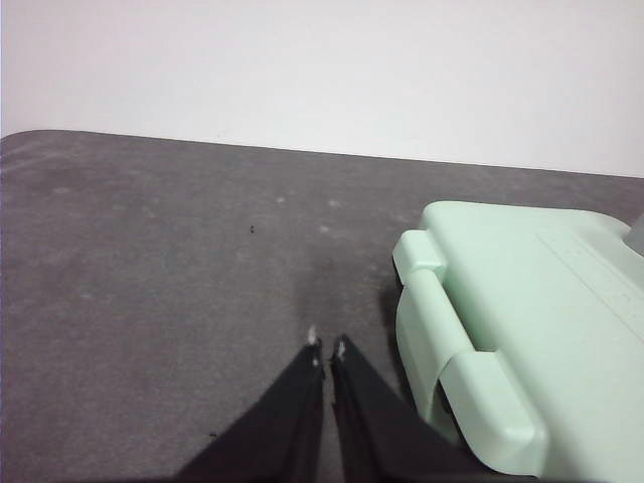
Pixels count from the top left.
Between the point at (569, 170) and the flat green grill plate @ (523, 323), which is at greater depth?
point at (569, 170)
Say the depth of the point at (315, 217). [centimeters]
50.5
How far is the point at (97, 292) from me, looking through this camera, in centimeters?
34.8
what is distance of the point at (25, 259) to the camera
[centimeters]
37.5
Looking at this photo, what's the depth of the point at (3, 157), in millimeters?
554
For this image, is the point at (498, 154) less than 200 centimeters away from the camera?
Yes.
